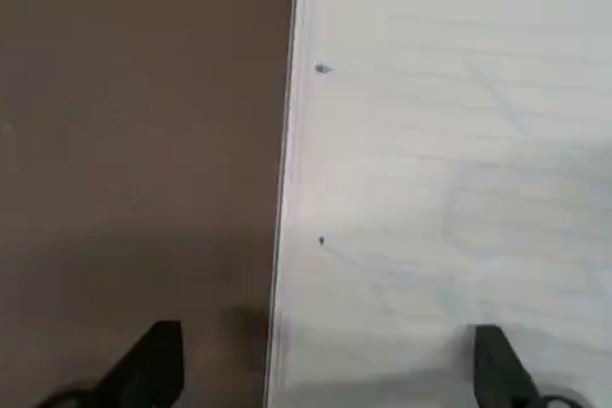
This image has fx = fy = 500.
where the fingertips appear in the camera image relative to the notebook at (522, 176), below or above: below
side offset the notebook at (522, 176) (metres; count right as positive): 0.057
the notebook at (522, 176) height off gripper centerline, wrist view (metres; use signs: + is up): 0.050
